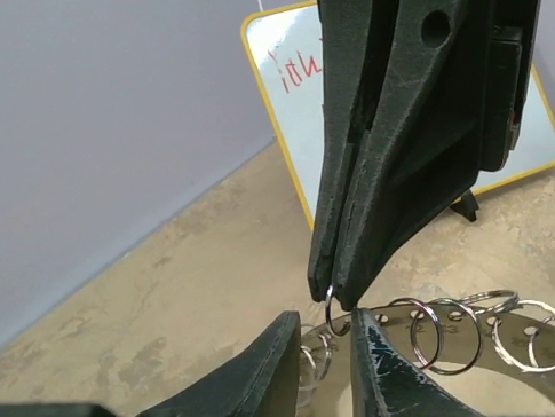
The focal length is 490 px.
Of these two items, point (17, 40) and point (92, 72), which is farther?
point (92, 72)

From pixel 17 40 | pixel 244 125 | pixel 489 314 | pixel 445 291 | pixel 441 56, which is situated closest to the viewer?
pixel 441 56

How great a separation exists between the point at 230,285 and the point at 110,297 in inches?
6.14

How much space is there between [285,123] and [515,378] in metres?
0.35

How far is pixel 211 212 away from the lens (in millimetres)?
751

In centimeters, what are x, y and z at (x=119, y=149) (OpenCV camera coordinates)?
(-21.6, -8.1, 73.2)

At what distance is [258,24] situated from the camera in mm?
574

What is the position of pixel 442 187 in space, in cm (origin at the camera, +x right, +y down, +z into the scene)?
(5.8, -0.8, 16.7)

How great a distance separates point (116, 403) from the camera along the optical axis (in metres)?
0.47

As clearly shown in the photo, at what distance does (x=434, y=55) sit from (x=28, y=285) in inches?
25.57

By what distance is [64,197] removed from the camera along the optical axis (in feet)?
2.23

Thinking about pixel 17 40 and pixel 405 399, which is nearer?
pixel 405 399

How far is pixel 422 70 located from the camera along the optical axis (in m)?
0.13

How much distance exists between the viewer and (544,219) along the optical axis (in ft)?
1.73

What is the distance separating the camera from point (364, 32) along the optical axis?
13.6 centimetres

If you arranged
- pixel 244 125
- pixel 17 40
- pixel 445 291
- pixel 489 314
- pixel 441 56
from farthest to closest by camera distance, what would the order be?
pixel 244 125 > pixel 17 40 > pixel 445 291 > pixel 489 314 > pixel 441 56

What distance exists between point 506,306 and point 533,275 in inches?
2.40

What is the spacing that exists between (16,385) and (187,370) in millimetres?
188

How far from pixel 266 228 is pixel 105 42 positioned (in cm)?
32.2

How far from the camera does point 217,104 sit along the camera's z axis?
0.86 metres

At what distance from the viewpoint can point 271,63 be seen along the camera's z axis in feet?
1.87

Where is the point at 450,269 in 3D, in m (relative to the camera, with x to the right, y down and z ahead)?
(0.184, 0.065, 0.501)

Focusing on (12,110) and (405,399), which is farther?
(12,110)
